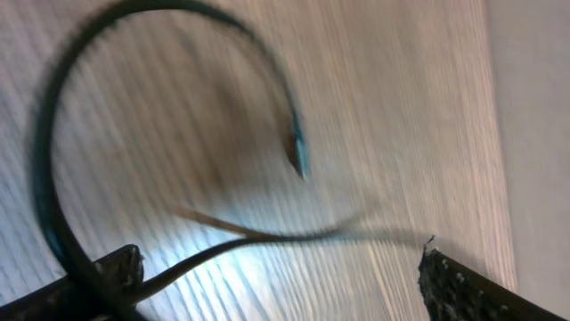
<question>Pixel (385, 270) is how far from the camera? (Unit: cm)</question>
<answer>22.5</answer>
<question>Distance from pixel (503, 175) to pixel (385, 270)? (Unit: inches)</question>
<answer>6.5</answer>
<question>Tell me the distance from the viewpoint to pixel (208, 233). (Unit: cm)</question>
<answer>16.5</answer>
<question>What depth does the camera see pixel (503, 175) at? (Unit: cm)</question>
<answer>28.3</answer>
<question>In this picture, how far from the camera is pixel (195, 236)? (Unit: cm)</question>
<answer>16.2</answer>
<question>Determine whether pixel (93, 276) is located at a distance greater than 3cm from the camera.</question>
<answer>yes</answer>
